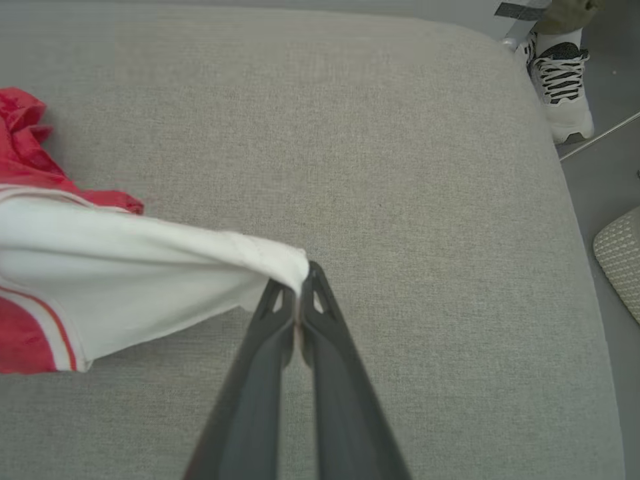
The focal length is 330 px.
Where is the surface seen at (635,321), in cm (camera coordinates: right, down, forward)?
(61.1, 15.7, 67.5)

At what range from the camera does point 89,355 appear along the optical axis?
0.12 metres

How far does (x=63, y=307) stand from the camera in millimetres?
110

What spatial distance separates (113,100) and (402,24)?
0.30m

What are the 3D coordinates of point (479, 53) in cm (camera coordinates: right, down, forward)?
(16.5, -19.5, 35.3)

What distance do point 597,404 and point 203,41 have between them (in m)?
0.43

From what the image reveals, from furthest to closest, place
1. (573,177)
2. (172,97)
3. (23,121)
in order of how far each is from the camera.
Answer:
(573,177) > (172,97) > (23,121)

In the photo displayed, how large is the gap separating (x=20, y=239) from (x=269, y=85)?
24.3 centimetres

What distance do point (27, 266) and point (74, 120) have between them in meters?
0.21

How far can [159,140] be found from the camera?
246 mm

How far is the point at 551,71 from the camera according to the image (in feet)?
2.38

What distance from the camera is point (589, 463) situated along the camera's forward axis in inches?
8.97

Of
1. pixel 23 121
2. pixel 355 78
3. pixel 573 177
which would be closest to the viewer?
pixel 23 121

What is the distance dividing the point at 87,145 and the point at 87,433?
0.671ft

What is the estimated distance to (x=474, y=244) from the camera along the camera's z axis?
10.34 inches

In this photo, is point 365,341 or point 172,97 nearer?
point 365,341

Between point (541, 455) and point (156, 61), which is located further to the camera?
point (156, 61)

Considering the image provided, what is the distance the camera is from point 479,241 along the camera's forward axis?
0.26 m

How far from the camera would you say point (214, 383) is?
0.662 ft

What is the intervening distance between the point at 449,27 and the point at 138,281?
16.55 inches

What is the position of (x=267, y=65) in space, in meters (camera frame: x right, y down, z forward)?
(-0.048, -0.160, 0.293)

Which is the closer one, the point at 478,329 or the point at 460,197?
the point at 478,329

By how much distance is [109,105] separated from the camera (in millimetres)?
252
